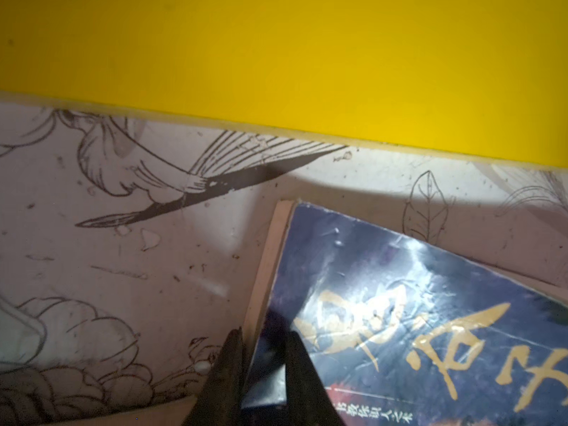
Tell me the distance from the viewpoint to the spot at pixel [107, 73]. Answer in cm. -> From where the picture was taken, the spot at pixel [107, 73] is about 6.7 cm away.
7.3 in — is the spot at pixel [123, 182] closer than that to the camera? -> Yes
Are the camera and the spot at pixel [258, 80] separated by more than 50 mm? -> Yes
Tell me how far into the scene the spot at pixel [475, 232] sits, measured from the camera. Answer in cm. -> From where the picture was taken, the spot at pixel [475, 232] is about 14.5 cm away.
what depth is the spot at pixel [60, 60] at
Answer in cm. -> The spot at pixel [60, 60] has a depth from the camera of 6.3 cm.
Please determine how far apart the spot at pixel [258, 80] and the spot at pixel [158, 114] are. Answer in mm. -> Between the spot at pixel [258, 80] and the spot at pixel [158, 114], the distance is 36 mm.
